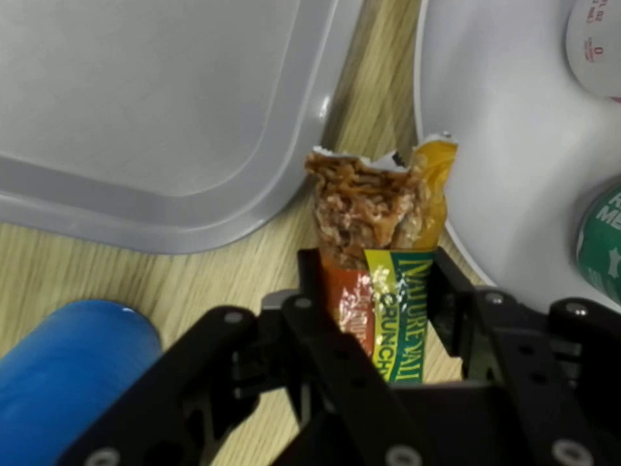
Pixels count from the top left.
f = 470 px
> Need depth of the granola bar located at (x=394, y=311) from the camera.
It's 15.0 cm away.
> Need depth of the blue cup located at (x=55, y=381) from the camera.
It's 14.4 cm away.
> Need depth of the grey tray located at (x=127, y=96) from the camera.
It's 17.3 cm away.
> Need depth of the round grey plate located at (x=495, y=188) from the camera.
It's 20.6 cm away.
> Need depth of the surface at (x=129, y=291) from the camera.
It's 20.5 cm away.
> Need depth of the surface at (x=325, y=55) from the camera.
It's 16.4 cm away.
